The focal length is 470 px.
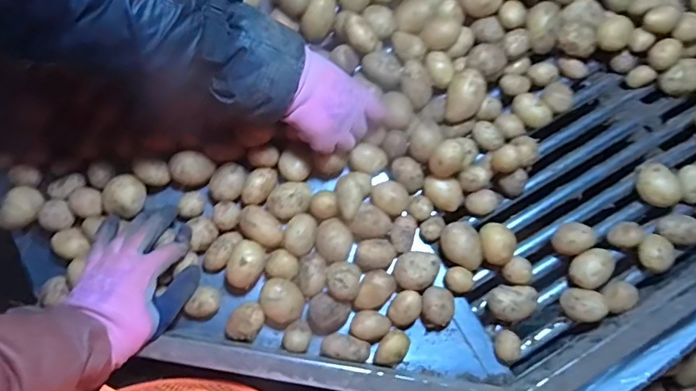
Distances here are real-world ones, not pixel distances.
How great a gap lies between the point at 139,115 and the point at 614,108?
61.1 centimetres

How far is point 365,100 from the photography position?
1.710 feet

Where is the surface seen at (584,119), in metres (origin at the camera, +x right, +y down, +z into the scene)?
(0.310, -0.100, 0.617)

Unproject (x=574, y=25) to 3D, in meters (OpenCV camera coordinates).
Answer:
(0.282, -0.213, 0.586)

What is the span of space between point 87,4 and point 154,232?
9.75 inches

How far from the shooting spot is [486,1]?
0.575 metres

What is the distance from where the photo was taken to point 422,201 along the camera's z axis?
0.557 meters

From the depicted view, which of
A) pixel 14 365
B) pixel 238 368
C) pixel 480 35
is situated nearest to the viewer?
pixel 14 365

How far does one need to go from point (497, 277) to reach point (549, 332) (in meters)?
0.088

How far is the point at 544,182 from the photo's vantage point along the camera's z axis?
0.595m

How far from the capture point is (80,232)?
1.824ft

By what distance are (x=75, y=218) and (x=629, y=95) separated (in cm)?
72.3

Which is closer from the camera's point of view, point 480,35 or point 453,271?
point 453,271

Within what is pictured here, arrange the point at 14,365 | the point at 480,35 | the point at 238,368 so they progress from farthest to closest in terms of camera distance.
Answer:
the point at 480,35, the point at 238,368, the point at 14,365

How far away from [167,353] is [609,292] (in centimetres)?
49.3

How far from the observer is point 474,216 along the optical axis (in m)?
0.585

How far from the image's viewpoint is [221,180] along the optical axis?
0.566 m

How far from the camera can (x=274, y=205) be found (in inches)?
21.90

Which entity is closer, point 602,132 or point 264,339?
point 264,339

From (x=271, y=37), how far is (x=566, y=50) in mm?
378

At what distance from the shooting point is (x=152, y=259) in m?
0.502

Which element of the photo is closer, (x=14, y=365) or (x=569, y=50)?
(x=14, y=365)

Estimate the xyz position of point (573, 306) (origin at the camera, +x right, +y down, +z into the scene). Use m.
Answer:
(0.256, 0.126, 0.533)
